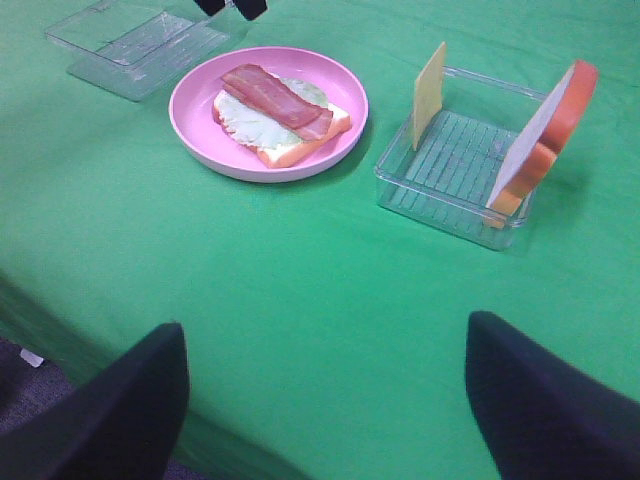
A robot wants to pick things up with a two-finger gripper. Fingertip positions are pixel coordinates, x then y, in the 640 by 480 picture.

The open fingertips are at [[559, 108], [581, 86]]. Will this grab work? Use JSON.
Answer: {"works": false, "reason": "finger_hits_object"}

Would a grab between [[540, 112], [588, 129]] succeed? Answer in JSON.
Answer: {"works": true}

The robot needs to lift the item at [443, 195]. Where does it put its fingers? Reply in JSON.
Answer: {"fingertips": [[545, 89], [597, 105]]}

